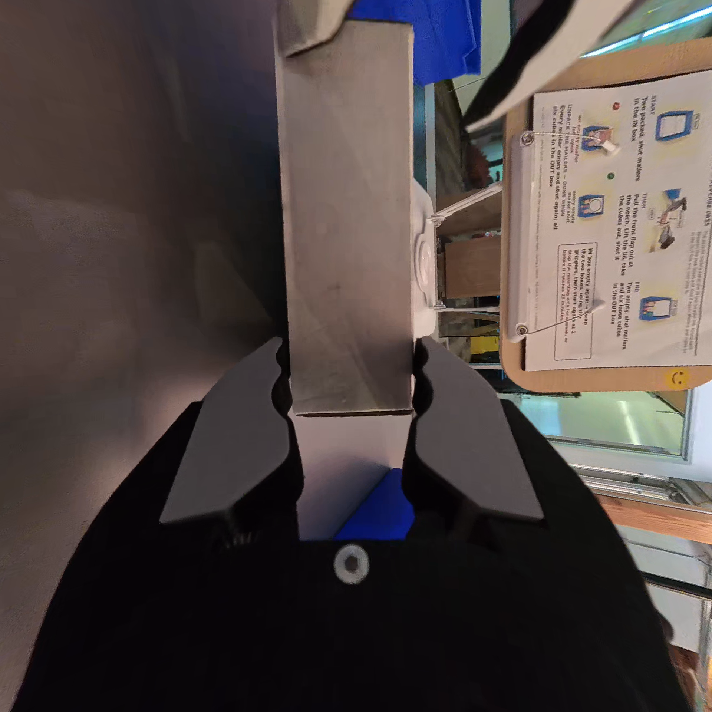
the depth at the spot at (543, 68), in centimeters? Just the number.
13
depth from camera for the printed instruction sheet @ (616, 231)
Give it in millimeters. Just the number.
313
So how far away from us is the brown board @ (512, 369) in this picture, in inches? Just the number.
14
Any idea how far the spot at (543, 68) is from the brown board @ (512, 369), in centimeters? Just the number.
28
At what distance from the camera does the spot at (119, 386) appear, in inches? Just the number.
5
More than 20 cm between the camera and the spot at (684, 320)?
Yes.
